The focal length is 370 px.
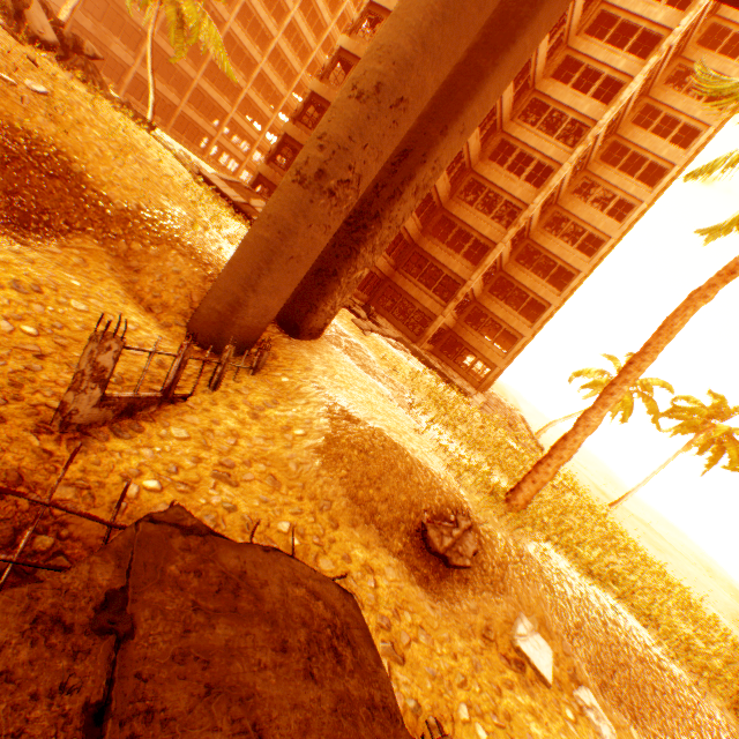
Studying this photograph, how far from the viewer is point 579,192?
3064 cm

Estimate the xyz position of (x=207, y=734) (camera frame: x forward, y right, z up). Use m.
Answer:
(2.23, -0.98, -2.20)

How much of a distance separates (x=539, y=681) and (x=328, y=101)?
28281mm

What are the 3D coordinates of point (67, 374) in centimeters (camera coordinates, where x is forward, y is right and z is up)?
(557, -455, -8)

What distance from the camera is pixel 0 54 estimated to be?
8.66 m

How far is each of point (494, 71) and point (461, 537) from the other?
11450 mm

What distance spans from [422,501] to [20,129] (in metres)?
12.0

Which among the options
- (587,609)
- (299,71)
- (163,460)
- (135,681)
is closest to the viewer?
(135,681)

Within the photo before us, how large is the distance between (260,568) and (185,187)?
43.1 feet

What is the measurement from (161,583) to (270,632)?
3.33ft

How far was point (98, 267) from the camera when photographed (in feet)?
27.8

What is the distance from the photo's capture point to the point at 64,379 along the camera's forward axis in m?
5.45

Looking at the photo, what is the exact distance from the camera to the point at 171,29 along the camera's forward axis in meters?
18.0

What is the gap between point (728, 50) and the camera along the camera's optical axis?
26281mm

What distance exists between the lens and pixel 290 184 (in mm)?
8016

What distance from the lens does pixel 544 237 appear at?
91.8ft

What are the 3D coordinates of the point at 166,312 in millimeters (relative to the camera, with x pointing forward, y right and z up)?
(9422, -5167, 1457)

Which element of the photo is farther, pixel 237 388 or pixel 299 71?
pixel 299 71

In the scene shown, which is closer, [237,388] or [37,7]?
[237,388]

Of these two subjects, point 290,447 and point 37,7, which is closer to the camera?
point 290,447

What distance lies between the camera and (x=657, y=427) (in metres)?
30.3

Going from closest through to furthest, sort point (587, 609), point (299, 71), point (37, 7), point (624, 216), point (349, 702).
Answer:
point (349, 702) < point (587, 609) < point (37, 7) < point (624, 216) < point (299, 71)

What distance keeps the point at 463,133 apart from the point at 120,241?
9.69 meters
